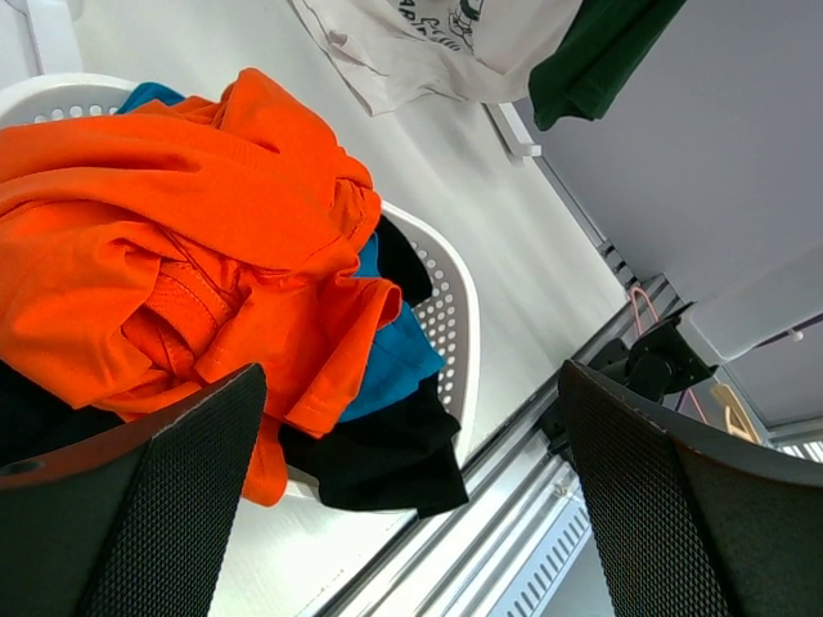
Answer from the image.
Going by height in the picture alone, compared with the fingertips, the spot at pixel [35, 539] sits lower.
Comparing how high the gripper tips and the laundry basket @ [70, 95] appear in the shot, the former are lower.
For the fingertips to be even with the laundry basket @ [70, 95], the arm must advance 0.233m.
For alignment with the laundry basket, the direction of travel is left.
